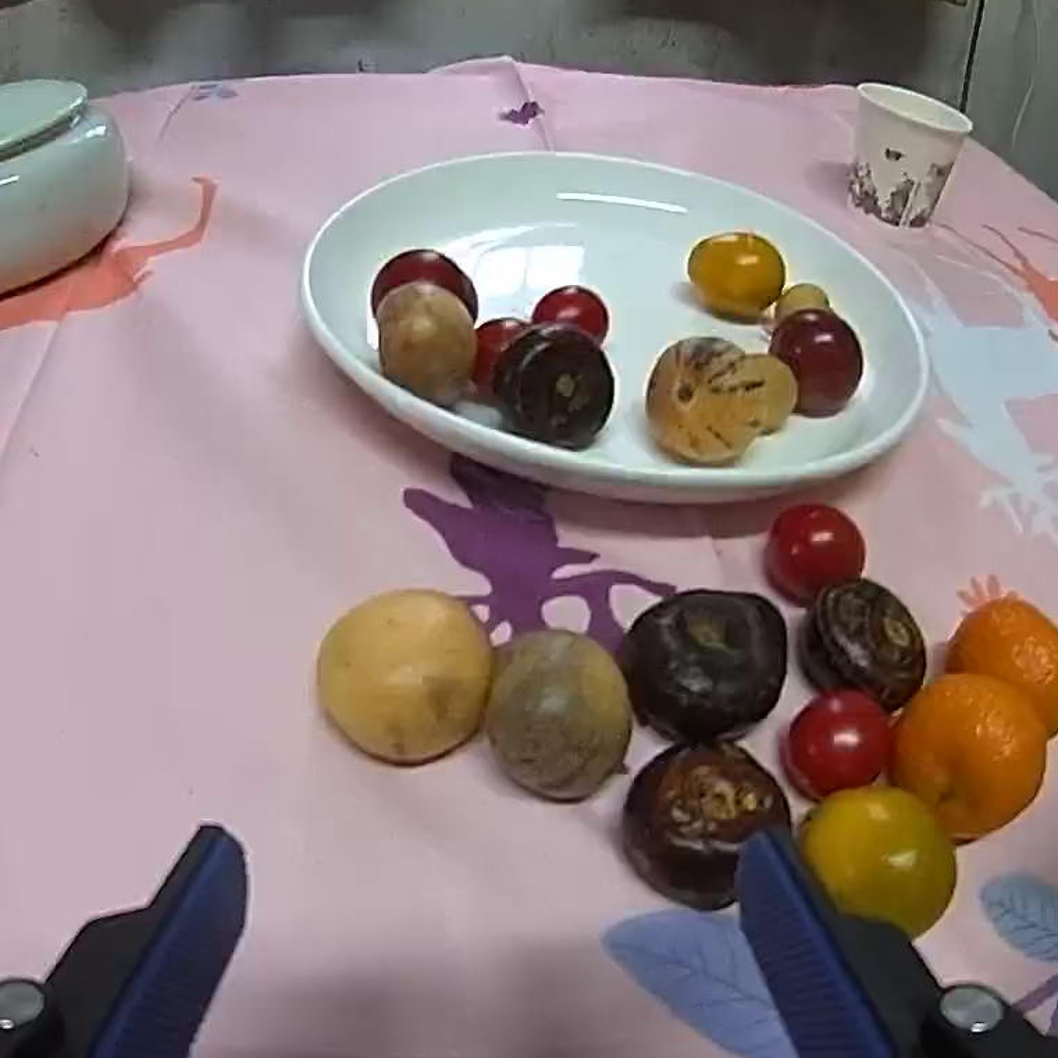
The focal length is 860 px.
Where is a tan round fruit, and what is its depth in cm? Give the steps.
Location: (408, 654)
Edge pixels: (317, 677), (490, 677)
Size in the image = 490 - 317 = 173 px
Actual size ≈ 4.3 cm
Distance from the camera = focal length * actual size / size in the image = 860 * 4.3 / 173 = 21.4 cm
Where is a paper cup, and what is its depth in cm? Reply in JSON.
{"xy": [909, 139], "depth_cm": 38.6}
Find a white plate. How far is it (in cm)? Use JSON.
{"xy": [540, 221], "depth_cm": 39.0}
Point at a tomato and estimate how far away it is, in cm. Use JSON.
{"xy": [818, 548], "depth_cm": 25.0}
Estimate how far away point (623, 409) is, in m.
0.309
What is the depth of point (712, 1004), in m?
0.185
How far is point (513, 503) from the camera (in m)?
0.282
